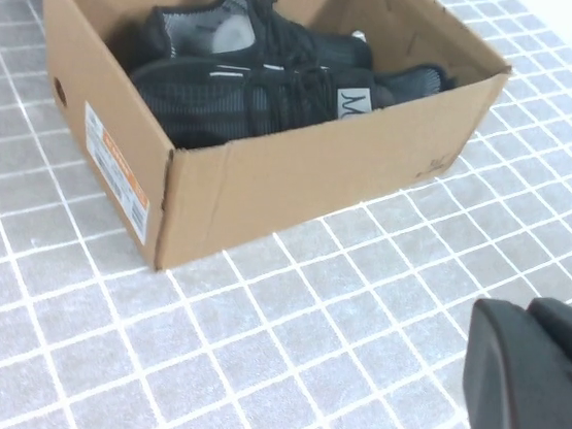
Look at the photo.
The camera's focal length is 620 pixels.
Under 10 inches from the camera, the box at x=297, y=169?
nope
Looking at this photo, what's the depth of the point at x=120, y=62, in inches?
21.5 inches
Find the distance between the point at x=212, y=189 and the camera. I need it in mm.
392 millimetres
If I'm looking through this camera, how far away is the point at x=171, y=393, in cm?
38.5 centimetres
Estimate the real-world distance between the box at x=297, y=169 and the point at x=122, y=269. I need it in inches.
5.5 inches
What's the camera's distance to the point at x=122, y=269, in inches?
17.1 inches
